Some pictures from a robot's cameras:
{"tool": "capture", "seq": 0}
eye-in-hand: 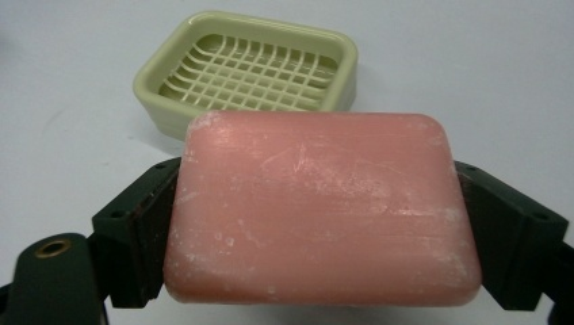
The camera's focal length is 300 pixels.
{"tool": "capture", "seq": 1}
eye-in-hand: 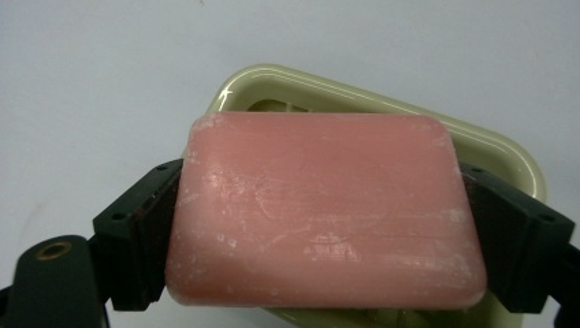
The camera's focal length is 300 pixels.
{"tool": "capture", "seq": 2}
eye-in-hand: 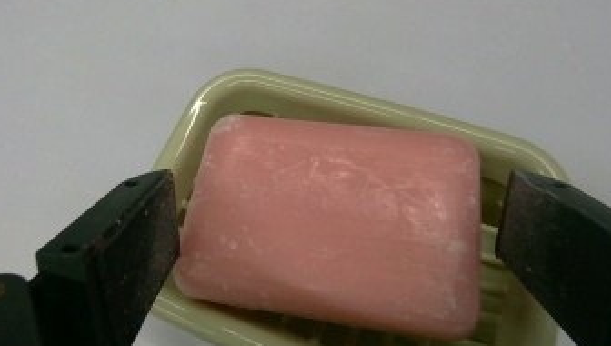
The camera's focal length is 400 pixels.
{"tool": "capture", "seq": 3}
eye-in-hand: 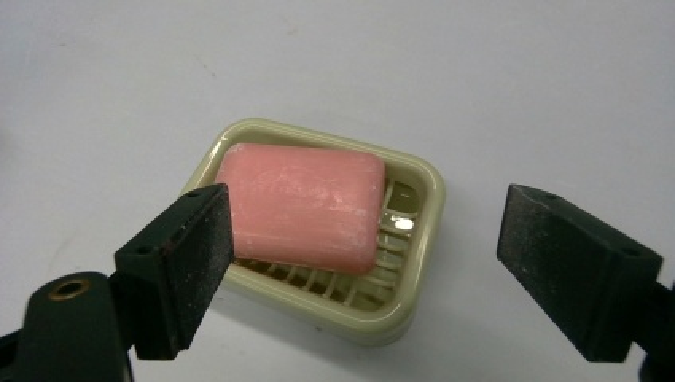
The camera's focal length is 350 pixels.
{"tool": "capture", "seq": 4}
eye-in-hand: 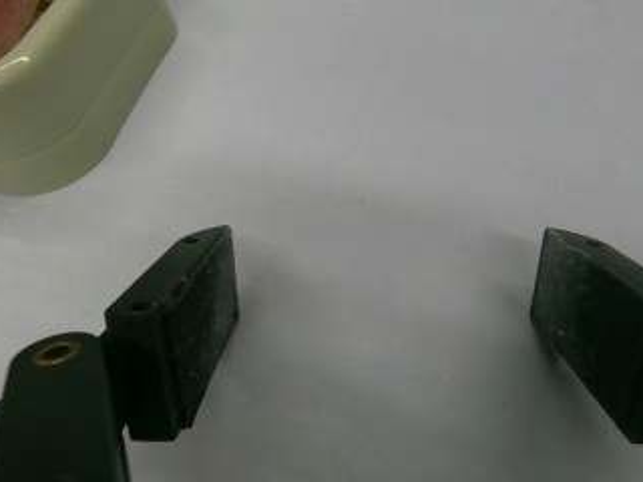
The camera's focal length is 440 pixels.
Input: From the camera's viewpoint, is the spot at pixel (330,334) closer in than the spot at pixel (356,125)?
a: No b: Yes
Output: b
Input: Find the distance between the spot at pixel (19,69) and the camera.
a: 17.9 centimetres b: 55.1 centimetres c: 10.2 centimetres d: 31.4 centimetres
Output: c
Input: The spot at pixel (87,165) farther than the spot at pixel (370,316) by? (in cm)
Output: 2.1 centimetres
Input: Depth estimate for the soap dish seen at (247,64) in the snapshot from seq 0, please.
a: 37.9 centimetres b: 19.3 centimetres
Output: b
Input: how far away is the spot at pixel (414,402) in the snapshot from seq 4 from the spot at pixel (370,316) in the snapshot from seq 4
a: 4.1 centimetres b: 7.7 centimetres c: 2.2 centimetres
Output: c
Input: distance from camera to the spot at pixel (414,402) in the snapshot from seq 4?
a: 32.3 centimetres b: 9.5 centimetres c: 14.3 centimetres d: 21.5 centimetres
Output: b
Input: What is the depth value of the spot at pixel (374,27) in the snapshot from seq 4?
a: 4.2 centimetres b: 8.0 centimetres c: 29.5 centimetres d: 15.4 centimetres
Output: d
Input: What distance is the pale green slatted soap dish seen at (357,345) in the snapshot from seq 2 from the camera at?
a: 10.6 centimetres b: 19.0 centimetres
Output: a
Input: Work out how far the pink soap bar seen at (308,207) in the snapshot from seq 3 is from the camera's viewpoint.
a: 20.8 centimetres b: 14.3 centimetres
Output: b
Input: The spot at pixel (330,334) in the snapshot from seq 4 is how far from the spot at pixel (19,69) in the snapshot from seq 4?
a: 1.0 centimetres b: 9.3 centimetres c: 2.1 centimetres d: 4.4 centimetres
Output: b
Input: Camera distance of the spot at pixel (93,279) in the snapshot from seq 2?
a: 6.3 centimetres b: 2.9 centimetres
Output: a
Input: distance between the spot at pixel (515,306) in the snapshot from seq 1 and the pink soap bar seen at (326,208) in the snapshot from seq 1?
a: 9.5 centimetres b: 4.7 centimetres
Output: b
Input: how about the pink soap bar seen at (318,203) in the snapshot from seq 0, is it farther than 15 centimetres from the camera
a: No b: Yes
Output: a
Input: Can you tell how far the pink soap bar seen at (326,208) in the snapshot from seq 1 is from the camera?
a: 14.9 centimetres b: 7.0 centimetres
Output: b
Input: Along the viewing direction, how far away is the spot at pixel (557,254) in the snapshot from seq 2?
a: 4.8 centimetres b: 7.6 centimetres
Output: b
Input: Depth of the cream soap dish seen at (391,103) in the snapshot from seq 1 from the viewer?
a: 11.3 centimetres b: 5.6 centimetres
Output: a
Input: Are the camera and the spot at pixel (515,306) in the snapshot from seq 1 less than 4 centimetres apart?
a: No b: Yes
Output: a
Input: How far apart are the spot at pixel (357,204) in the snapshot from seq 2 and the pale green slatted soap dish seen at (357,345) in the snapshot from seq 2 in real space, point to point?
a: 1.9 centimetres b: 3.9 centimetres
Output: b
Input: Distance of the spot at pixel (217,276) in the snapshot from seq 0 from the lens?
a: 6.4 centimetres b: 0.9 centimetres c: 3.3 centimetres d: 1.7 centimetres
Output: a
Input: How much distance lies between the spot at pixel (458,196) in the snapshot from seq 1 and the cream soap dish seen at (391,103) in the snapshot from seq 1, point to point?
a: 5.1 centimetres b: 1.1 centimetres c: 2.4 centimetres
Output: a
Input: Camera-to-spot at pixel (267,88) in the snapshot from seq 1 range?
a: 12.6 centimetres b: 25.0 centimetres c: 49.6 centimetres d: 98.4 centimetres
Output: a
